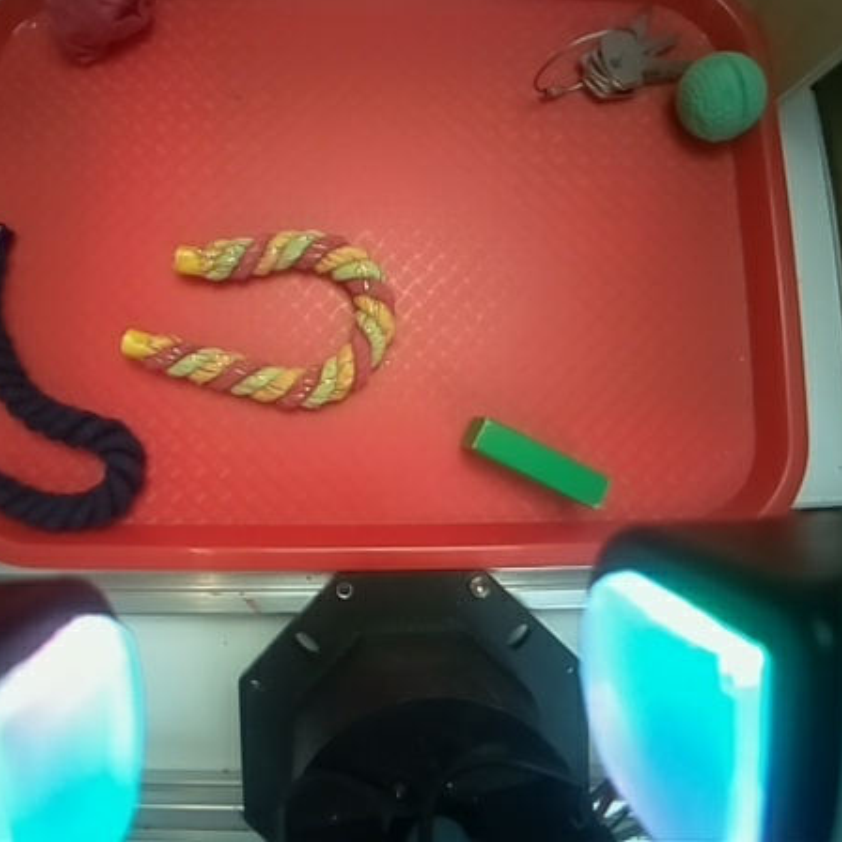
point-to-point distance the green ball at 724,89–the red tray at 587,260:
10 cm
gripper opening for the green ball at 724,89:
4 cm
